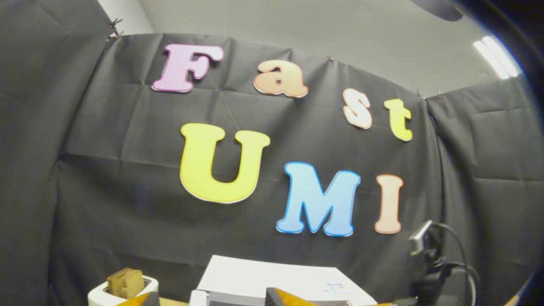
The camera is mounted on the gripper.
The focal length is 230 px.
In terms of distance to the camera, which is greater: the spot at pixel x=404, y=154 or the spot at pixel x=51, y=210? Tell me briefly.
The spot at pixel x=404, y=154 is deeper.
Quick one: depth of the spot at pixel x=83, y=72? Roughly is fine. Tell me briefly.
It's about 734 mm away.
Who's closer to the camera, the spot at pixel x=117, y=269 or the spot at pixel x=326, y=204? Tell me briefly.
The spot at pixel x=117, y=269 is nearer the lens.
